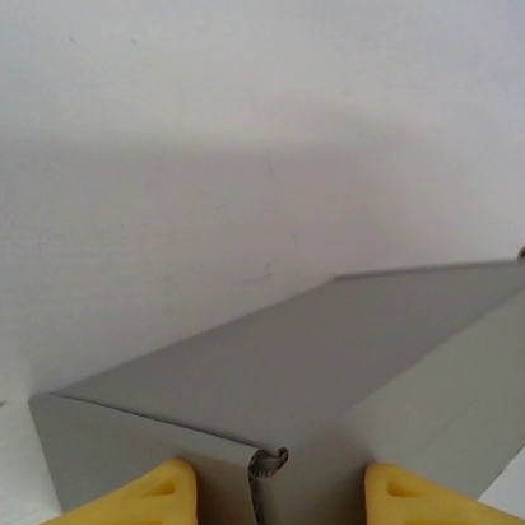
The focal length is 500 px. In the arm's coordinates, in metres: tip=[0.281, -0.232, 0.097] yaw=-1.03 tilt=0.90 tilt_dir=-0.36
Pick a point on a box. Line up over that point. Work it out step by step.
Box: pixel (386, 370)
Going straight down, the gripper lands at: (289, 491)
Error right in the picture ≈ 0.017 m
Error up in the picture ≈ 0.022 m
Picture right, in the arm's axes = (cos(yaw), sin(yaw)) = (cos(-1.03), sin(-1.03)) = (0.515, -0.857)
Picture up, in the arm's axes = (-sin(yaw), cos(yaw)) = (0.857, 0.515)
Move = error right · picture right + error up · picture up = 0.017 · (0.515, -0.857) + 0.022 · (0.857, 0.515) = (0.028, -0.003) m
Goal = tip + move = (0.281, -0.232) + (0.028, -0.003) = (0.309, -0.235) m
Distance to move = √(0.028² + (-0.003)²) = 0.028 m
Lined up before moving (within 0.02 m)? 0.028 ≥ 0.02, so no
